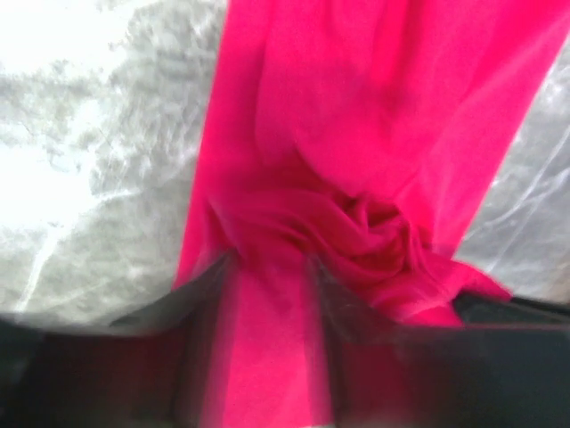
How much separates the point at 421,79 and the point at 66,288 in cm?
21.8

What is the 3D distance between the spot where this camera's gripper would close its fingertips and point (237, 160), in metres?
0.06

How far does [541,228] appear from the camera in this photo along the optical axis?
0.985ft

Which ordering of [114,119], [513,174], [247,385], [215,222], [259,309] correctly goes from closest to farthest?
[114,119], [215,222], [259,309], [247,385], [513,174]

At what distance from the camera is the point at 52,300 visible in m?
0.18

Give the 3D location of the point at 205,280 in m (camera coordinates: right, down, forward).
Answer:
(-0.027, 0.022, 0.120)

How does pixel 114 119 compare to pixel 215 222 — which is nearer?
pixel 114 119

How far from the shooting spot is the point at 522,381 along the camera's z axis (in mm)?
30

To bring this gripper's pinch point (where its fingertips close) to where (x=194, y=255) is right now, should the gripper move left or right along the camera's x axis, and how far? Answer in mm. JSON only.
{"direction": "left", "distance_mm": 44}

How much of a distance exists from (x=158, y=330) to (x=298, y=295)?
140 mm

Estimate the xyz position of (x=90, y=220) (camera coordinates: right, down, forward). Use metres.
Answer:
(-0.096, 0.002, 0.172)

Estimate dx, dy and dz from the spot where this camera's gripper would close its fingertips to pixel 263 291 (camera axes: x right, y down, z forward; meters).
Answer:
(-0.006, 0.026, 0.055)

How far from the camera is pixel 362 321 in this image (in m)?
0.08

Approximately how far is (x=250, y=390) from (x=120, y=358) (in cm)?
20.0

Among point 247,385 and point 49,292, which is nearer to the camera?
point 49,292

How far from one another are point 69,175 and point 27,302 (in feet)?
0.23

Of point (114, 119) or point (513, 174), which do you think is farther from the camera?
point (513, 174)

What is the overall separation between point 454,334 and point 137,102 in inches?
6.41

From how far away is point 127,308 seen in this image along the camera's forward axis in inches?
3.29

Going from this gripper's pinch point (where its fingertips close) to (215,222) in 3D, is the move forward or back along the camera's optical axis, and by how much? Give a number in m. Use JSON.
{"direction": "forward", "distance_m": 0.035}

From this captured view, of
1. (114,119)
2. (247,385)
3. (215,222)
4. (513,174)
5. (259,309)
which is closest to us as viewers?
(114,119)

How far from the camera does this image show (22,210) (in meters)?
0.16

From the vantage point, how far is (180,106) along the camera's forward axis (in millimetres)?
167

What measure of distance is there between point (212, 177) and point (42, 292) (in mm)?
105

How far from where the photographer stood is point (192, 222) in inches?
7.38

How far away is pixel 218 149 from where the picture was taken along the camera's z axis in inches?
6.94

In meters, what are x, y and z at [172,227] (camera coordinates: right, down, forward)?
(-0.060, 0.006, 0.187)
